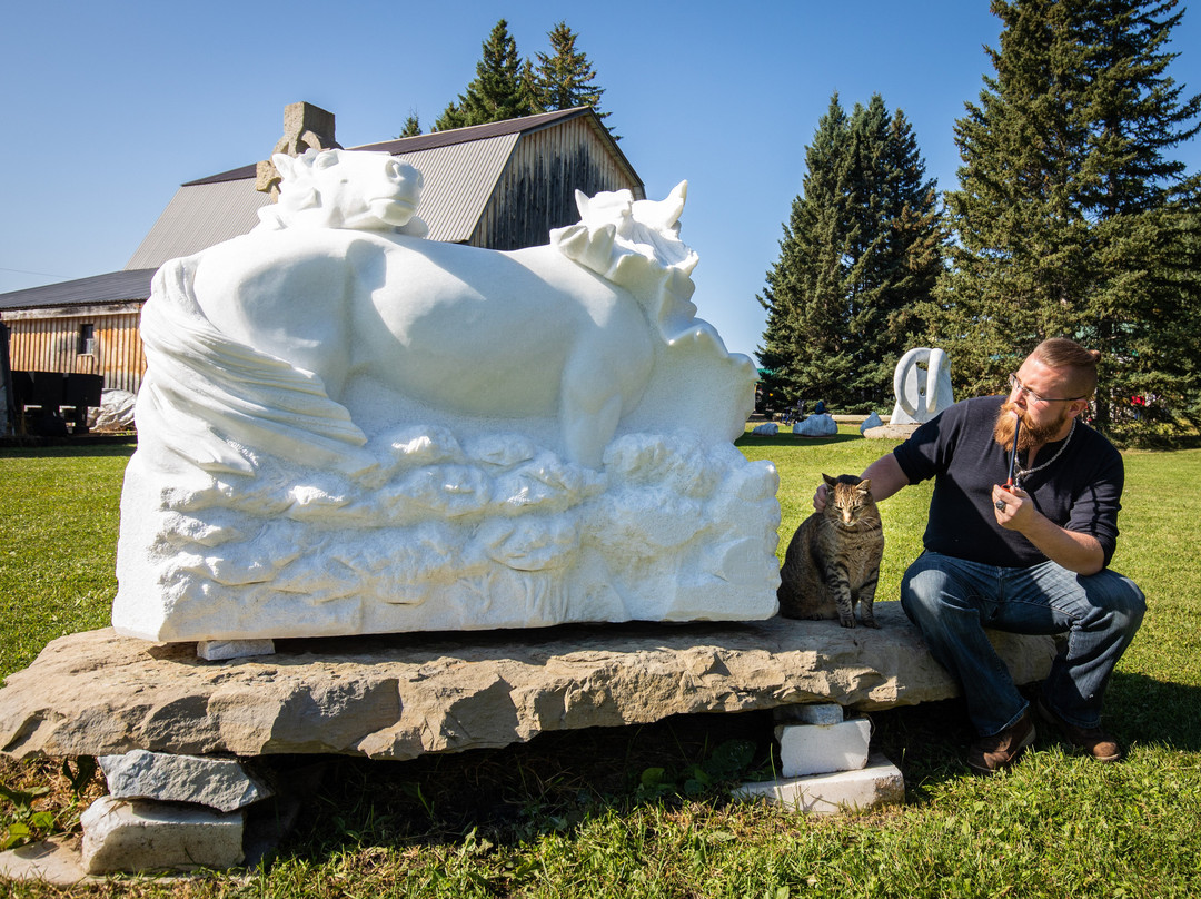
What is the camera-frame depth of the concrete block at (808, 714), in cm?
259.4
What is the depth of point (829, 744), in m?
2.594
